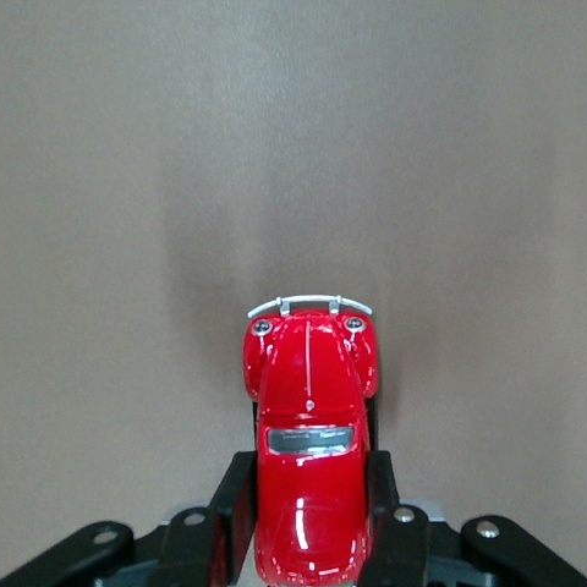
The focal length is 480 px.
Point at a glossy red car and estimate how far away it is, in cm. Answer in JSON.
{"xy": [310, 357], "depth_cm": 13.8}
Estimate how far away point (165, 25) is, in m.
0.156
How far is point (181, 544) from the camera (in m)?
0.104
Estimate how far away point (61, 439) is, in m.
0.168
